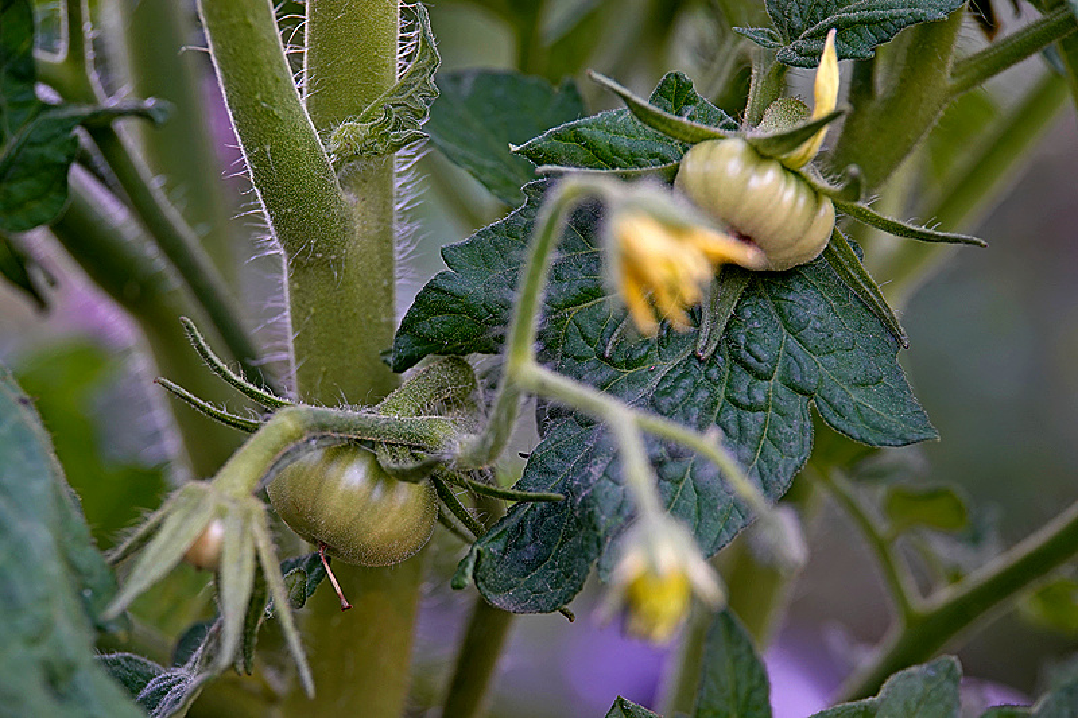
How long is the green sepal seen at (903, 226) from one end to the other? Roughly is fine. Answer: approximately 21 millimetres
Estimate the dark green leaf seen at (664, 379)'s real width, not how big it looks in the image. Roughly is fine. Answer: approximately 65 millimetres
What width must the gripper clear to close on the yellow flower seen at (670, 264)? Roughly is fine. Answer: approximately 16 millimetres
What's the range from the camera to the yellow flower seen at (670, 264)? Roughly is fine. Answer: approximately 172 millimetres
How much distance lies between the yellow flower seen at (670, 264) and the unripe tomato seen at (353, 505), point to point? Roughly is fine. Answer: approximately 62 millimetres
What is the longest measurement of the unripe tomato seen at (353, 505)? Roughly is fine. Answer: approximately 22 millimetres
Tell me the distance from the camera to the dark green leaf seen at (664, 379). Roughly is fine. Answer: approximately 221 millimetres
